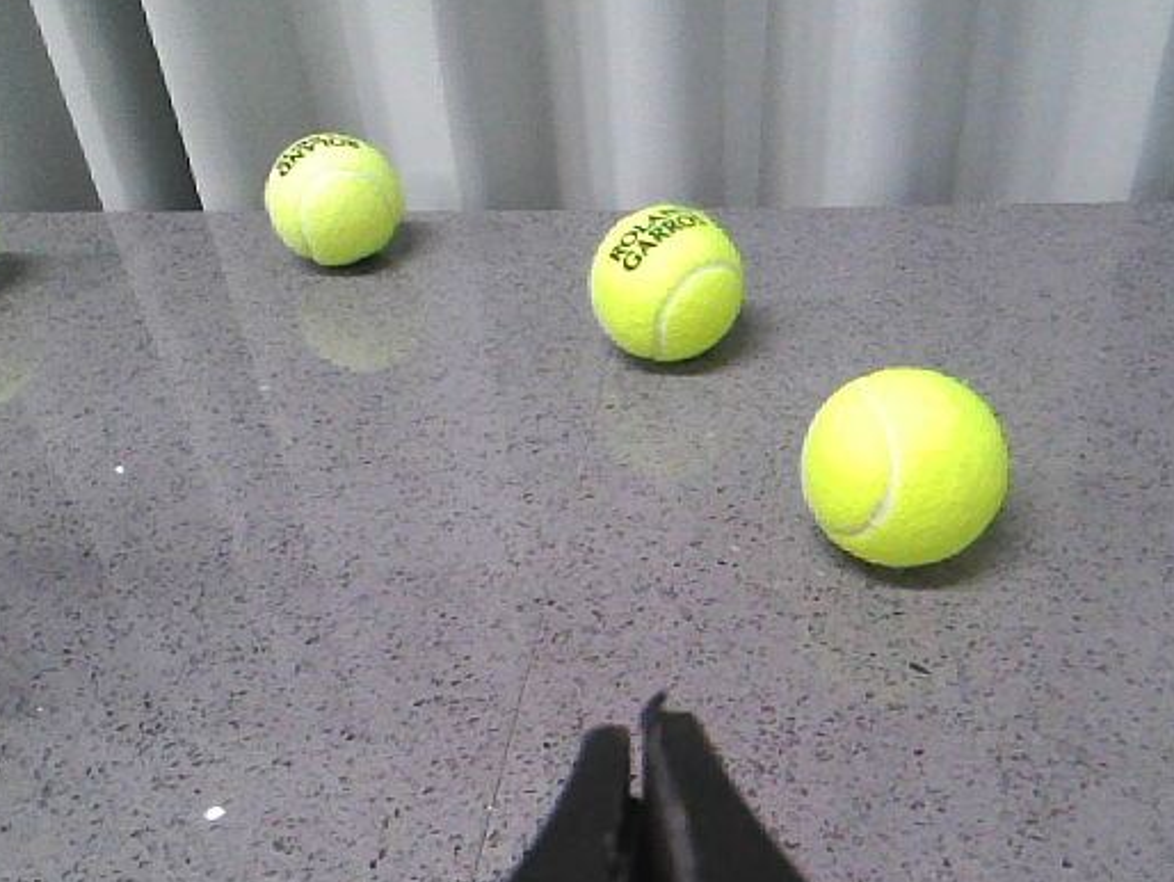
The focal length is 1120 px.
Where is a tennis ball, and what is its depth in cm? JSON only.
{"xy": [907, 460], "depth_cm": 34.9}
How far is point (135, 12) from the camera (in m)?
0.654
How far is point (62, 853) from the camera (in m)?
0.312
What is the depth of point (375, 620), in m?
0.380
